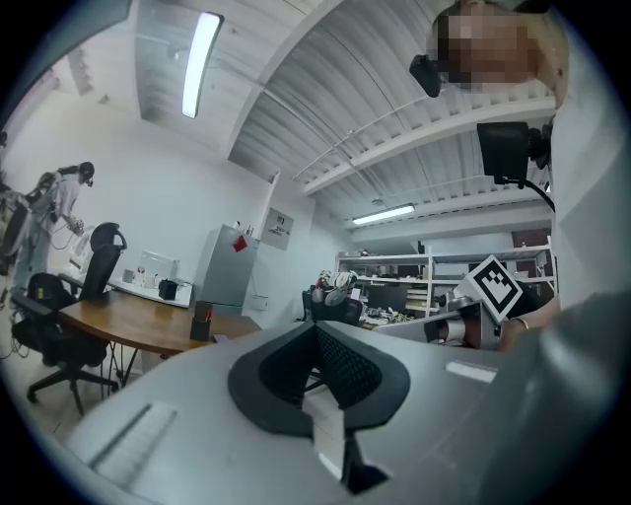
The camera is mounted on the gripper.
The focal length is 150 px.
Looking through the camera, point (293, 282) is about 257 centimetres away.
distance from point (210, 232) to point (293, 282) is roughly 155 centimetres
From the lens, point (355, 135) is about 165 centimetres away.
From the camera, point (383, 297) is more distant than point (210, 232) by 39 centimetres.
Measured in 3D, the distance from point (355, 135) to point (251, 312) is 287 centimetres.
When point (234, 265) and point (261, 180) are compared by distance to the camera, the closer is point (234, 265).
